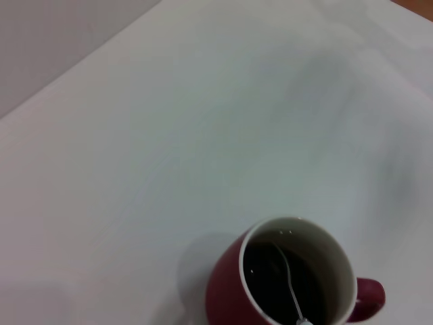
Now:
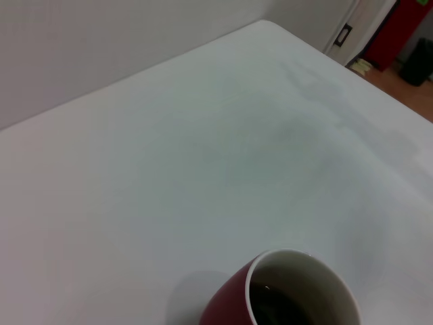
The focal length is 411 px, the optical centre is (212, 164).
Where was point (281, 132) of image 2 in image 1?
[281, 70]
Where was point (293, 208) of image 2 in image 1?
[297, 153]
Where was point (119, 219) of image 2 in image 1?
[124, 193]
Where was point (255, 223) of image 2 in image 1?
[258, 175]
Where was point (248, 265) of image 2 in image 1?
[243, 236]
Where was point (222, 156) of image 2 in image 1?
[220, 108]
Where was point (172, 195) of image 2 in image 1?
[173, 160]
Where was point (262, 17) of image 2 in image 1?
out of view
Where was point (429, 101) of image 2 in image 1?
out of view
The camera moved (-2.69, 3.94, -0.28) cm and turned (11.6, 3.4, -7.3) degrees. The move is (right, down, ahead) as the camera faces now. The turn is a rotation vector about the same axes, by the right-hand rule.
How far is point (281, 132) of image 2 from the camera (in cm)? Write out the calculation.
Same point in image 1: (281, 70)
Lens distortion: small
With the camera's turn undone = (281, 70) rotated by (-11.6, -3.4, 7.3) degrees = (261, 163)
Disparity in y = 163 - 132 = 31 px
Pixels from centre = 163 - 164 = -1 px
Depth = (focal length * move down - pixels from centre * move ahead) / disparity = (411 * 3.94 - (-1) * (-0.28)) / 31 = (1619.34 - 0.28) / 31 = 1619.06 / 31 = 52.2 cm
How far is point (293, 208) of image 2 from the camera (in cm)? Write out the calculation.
Same point in image 1: (297, 153)
Lens distortion: small
With the camera's turn undone = (297, 153) rotated by (-11.6, -3.4, 7.3) degrees = (268, 246)
Disparity in y = 246 - 208 = 38 px
Pixels from centre = 246 - 164 = 82 px
Depth = (focal length * move down - pixels from centre * move ahead) / disparity = (411 * 3.94 - 82 * (-0.28)) / 38 = (1619.34 - (-22.96)) / 38 = 1642.3 / 38 = 43.2 cm
